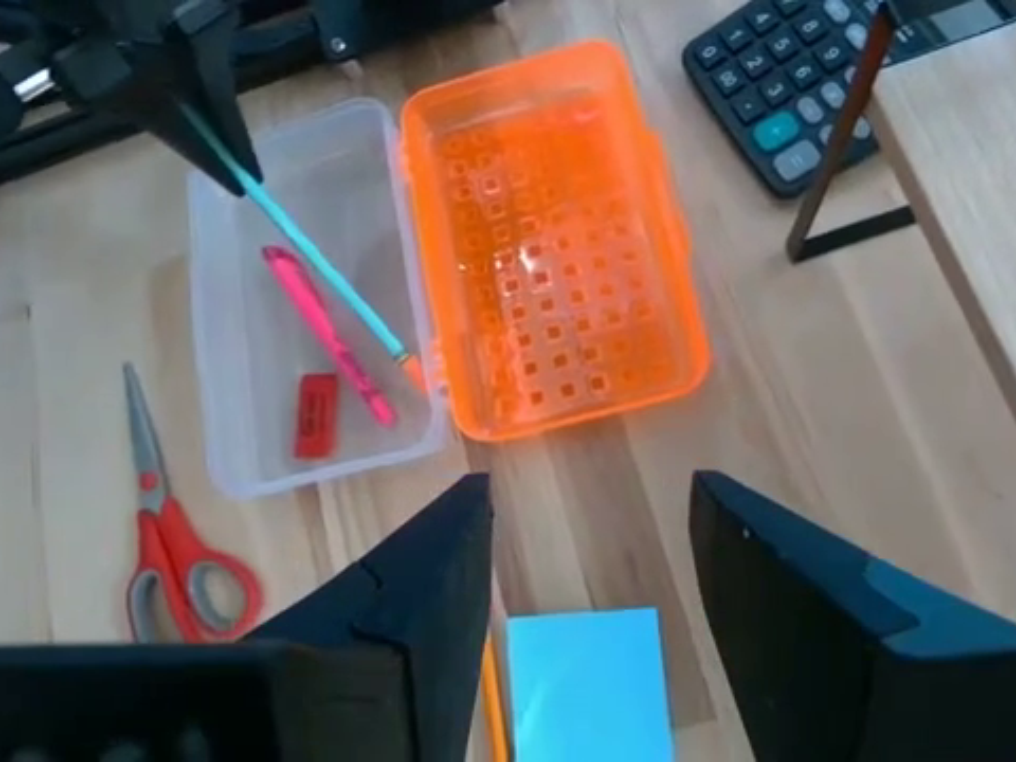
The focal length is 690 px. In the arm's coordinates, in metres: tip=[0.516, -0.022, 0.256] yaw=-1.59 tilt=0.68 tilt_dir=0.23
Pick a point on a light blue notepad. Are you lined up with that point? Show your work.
Light blue notepad: pixel (583, 676)
Spot straight below the gripper: (652, 564)
Offset right in the image: about -0.036 m
Offset up in the image: about -0.054 m
Image right, in the arm's axes = (cos(yaw), sin(yaw)) = (cos(-1.59), sin(-1.59)) = (-0.019, -1.000)
Image up, in the arm's axes = (-sin(yaw), cos(yaw)) = (1.000, -0.019)
Move = offset right * image right + offset up * image up = -0.036 * (-0.019, -1.000) + (-0.054) * (1.000, -0.019) = (-0.053, 0.037) m
Goal = tip + move = (0.516, -0.022) + (-0.053, 0.037) = (0.463, 0.015) m
Distance to move = sqrt((-0.053)^2 + 0.037^2) = 0.065 m
Lined up (within 0.02 m)? 0.065 >= 0.02, so no
